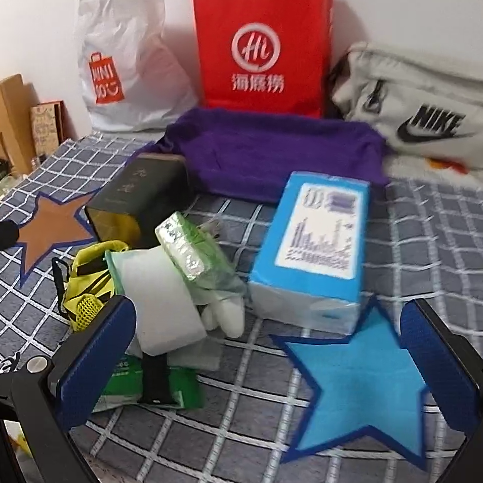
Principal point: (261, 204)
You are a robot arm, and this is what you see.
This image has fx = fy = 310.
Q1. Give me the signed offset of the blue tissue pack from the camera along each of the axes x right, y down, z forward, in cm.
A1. (3.2, 4.5, 24.5)

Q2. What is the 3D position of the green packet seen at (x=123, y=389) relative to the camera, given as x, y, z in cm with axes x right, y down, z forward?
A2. (-11.9, 14.6, 20.4)

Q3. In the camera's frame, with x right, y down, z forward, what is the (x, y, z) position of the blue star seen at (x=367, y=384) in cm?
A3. (7.9, 13.9, 21.2)

